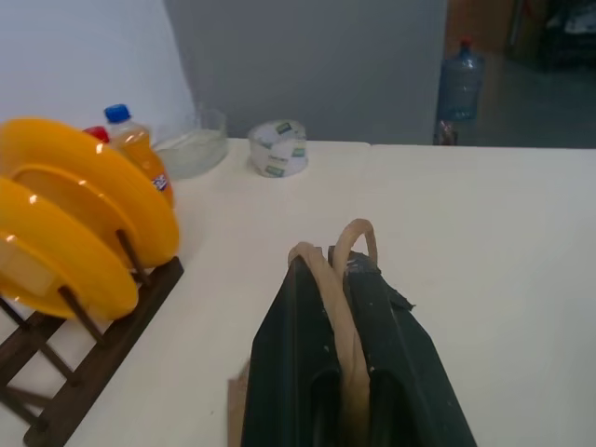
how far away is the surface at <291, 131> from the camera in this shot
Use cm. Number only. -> 56.8
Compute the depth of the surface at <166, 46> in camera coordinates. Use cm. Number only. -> 67.4
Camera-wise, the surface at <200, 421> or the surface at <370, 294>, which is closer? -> surface at <370, 294>
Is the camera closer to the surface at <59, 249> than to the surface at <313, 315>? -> no
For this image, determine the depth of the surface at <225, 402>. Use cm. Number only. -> 29.3
